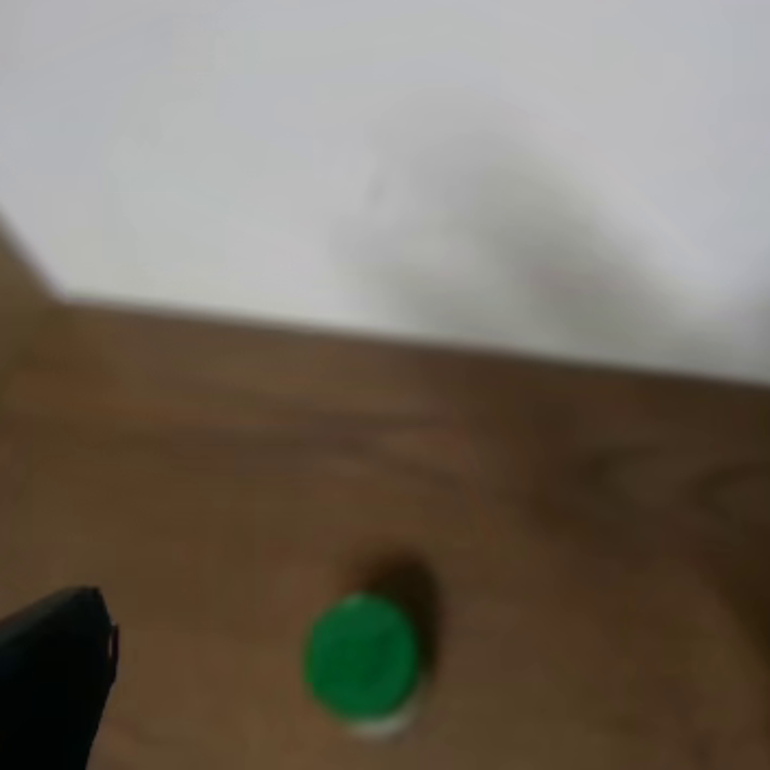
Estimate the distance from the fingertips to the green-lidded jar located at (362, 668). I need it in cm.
About 33.8 centimetres.
